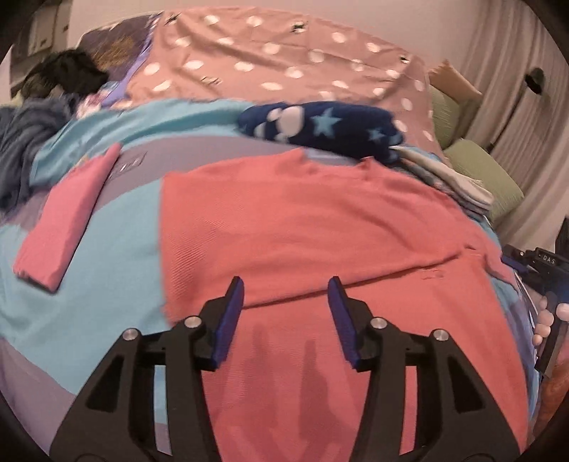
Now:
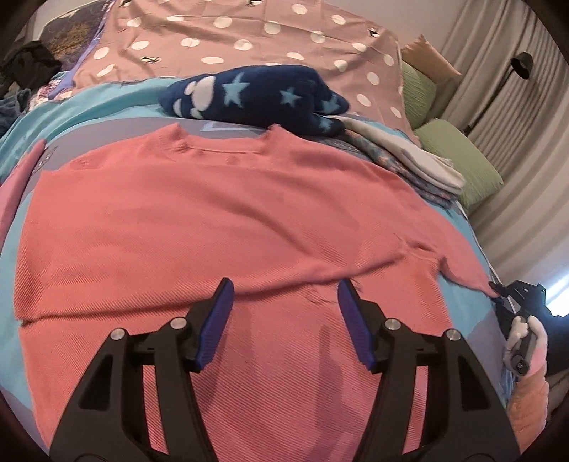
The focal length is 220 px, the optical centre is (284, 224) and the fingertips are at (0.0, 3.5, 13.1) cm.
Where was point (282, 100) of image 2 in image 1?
[371, 136]
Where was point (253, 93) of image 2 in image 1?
[346, 128]
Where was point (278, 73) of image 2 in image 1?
[364, 114]
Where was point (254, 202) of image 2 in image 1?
[381, 215]
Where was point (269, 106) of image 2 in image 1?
[357, 140]
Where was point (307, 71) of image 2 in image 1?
[385, 114]
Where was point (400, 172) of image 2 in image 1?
[450, 193]
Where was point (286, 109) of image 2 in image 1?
[370, 144]
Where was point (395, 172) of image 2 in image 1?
[447, 194]
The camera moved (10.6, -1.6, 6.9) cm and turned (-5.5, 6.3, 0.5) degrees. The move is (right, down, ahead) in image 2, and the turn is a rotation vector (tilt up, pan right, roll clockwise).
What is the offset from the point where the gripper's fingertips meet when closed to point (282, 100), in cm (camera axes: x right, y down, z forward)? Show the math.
In image 1: (371, 136)
Lens distortion: too large to triangulate
Estimated depth ≈ 24.6 cm
Right of the camera ≈ -0.3 cm
Down from the camera ≈ -15.9 cm
From the fingertips = (right, down, depth) - fingertips = (-0.3, -15.9, 24.6) - (0.0, 3.5, 13.1) = (-0.3, -19.4, 11.5) cm
Is that point where the fingertips would close? no
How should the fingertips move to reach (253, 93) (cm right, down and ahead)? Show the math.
In image 1: (346, 128)
Lens distortion: too large to triangulate
Estimated depth ≈ 26.1 cm
Right of the camera ≈ -4.3 cm
Down from the camera ≈ -18.2 cm
From the fingertips = (right, down, depth) - fingertips = (-4.3, -18.2, 26.1) - (0.0, 3.5, 13.1) = (-4.3, -21.7, 13.0) cm
Is that point where the fingertips would close? no
